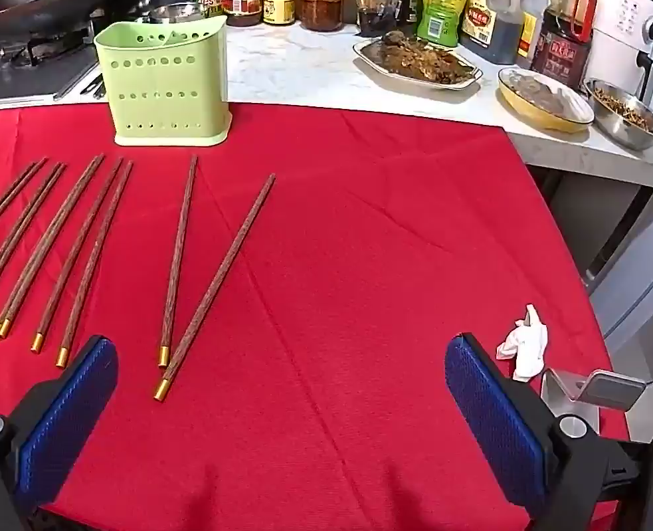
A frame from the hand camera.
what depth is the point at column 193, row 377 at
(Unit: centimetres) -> 27.0
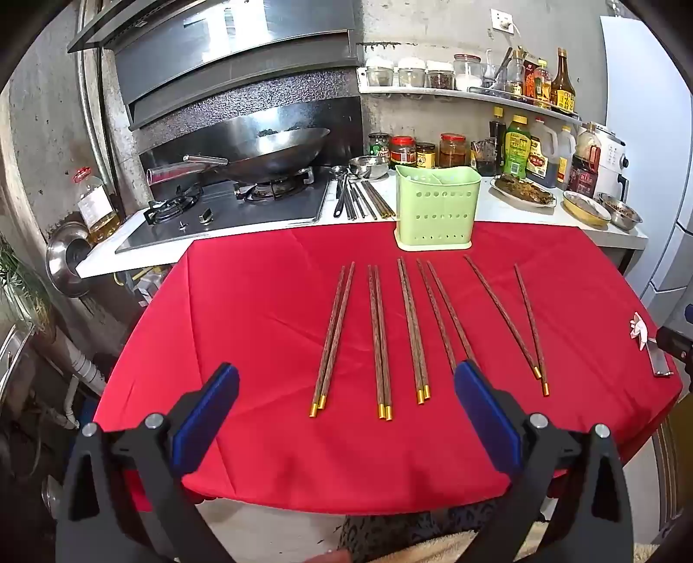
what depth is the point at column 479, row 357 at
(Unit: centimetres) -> 28.9
